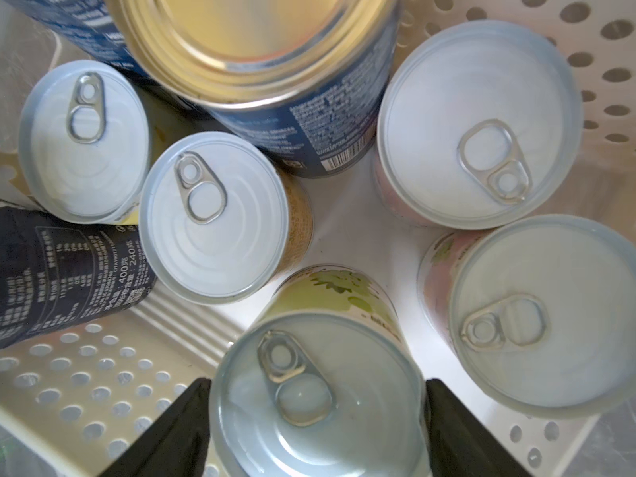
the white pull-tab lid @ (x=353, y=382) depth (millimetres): 84
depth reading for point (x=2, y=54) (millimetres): 213
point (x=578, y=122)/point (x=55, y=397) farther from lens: point (x=55, y=397)
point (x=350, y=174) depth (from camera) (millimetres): 174
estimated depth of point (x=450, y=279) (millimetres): 118
